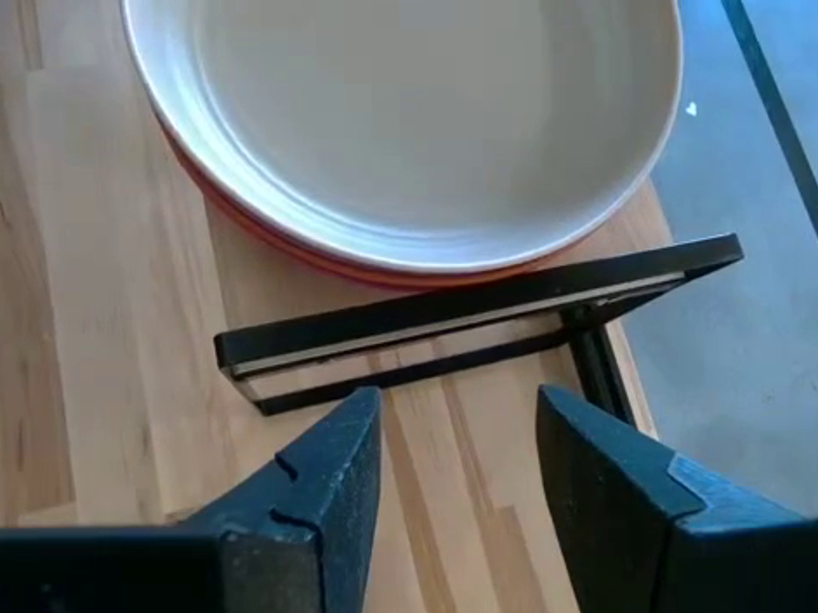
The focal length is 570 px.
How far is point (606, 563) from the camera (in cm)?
7.7
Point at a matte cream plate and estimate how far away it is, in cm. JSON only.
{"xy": [428, 132], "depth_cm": 21.4}
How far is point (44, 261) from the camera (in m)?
0.341
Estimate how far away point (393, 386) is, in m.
0.365
